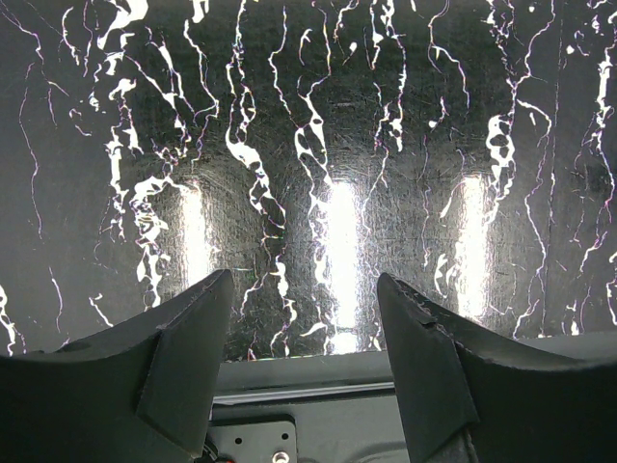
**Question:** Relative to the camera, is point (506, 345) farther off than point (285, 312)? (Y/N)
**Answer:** N.

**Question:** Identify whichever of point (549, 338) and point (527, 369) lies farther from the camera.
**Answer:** Farther: point (549, 338)

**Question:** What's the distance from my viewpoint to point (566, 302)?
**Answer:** It's 347 millimeters away.

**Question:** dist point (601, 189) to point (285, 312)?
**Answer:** It comes to 304 millimeters.

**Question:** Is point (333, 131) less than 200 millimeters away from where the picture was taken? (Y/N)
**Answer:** N.

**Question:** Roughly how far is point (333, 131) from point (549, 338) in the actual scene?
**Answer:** Looks like 279 millimeters.

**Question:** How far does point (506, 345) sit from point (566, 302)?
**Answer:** The distance is about 335 millimeters.

